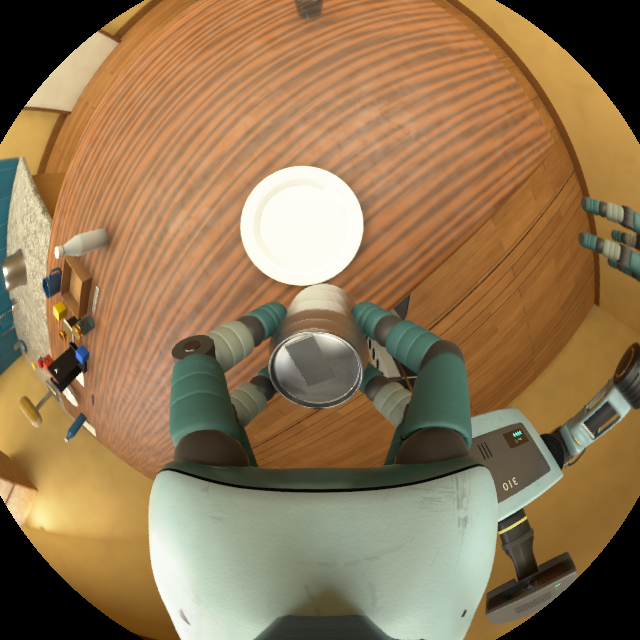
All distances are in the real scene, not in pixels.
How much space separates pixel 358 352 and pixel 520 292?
7.940ft

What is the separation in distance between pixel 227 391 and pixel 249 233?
0.39m

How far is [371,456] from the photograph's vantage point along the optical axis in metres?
2.57

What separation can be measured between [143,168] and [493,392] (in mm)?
3457

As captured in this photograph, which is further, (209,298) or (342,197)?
(209,298)

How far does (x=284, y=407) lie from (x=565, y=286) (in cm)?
365.0

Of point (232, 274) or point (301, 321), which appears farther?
point (232, 274)

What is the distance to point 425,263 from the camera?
431 mm

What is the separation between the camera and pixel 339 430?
2249 mm

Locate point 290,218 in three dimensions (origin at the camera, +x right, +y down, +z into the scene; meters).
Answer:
(-0.056, -0.194, 0.388)

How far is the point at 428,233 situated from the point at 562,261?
106.97 inches

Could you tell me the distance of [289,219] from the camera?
389 millimetres

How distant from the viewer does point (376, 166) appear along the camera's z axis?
34.4cm

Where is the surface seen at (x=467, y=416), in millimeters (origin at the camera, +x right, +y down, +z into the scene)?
(38, 25, 44)

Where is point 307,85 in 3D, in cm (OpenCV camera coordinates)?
(-2.5, -46.7, 25.8)

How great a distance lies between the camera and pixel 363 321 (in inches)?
4.16

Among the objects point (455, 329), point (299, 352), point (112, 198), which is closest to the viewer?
point (299, 352)

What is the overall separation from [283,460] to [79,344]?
2821 millimetres

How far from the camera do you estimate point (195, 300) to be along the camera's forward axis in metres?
0.47

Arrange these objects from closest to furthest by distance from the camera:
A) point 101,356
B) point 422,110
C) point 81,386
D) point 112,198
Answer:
point 422,110 → point 112,198 → point 101,356 → point 81,386

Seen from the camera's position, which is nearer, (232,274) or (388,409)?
(388,409)

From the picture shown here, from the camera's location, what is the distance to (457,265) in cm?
142.8

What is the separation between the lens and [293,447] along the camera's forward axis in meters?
2.42
